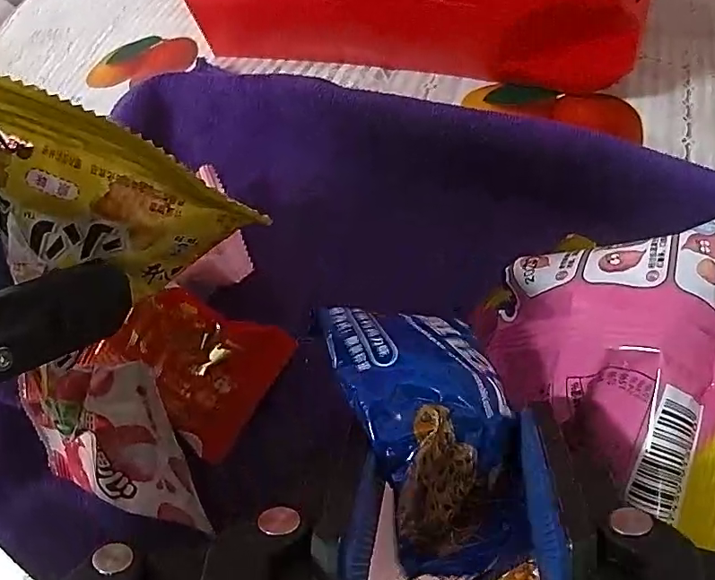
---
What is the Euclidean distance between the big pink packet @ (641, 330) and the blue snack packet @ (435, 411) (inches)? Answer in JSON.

{"answer_in": 1.9}

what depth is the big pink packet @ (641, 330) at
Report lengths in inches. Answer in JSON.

{"answer_in": 4.2}

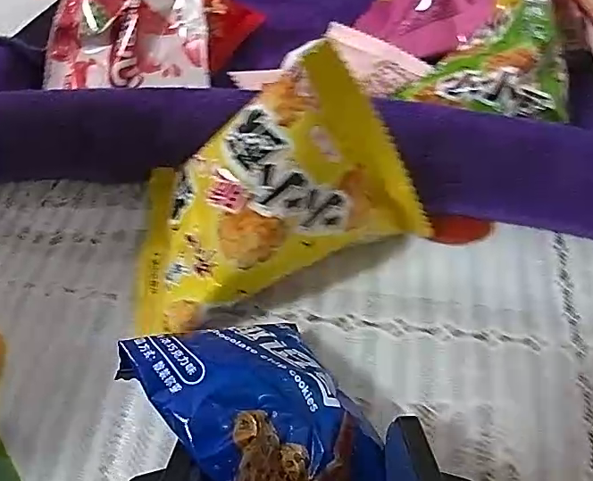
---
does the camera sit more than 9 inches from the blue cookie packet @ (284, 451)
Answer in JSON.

{"answer": false}

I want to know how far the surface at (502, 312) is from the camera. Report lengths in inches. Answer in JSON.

{"answer_in": 6.0}

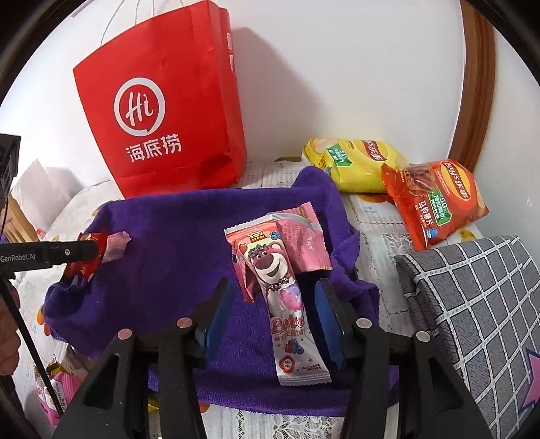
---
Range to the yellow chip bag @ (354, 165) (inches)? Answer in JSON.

{"answer_in": 9.8}

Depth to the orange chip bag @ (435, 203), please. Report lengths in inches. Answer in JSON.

{"answer_in": 7.5}

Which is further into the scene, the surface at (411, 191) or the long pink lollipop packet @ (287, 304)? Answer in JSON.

{"answer": "surface at (411, 191)"}

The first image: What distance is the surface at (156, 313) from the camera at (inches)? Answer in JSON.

{"answer_in": 6.8}

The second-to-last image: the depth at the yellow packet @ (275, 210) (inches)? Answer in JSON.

{"answer_in": 5.4}

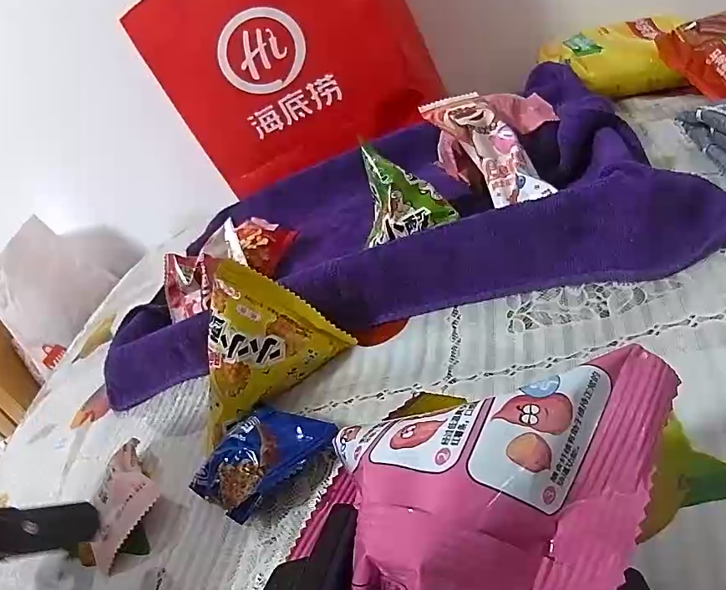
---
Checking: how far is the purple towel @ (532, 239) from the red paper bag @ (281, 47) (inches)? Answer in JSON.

{"answer_in": 12.8}

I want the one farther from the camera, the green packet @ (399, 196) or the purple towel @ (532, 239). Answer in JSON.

{"answer": "green packet"}

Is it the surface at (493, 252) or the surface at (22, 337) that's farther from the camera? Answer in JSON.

{"answer": "surface at (22, 337)"}

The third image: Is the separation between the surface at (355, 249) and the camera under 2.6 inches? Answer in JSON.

{"answer": false}

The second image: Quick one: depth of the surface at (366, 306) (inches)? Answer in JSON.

{"answer_in": 6.1}

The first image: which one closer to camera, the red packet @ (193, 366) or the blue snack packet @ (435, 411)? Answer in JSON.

{"answer": "blue snack packet"}

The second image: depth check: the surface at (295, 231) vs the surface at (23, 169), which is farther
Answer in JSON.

{"answer": "surface at (23, 169)"}

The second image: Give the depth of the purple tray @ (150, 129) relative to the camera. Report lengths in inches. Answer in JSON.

{"answer_in": 7.0}

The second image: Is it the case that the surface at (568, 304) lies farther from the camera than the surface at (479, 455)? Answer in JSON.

{"answer": true}

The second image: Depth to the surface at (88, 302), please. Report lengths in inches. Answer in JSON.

{"answer_in": 6.3}

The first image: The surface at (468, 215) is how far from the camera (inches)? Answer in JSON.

{"answer_in": 7.9}

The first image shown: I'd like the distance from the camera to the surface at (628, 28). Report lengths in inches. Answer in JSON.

{"answer_in": 6.9}

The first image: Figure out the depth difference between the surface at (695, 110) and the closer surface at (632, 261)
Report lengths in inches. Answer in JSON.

{"answer_in": 3.7}

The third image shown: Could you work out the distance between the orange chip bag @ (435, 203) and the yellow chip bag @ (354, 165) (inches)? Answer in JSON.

{"answer_in": 4.6}

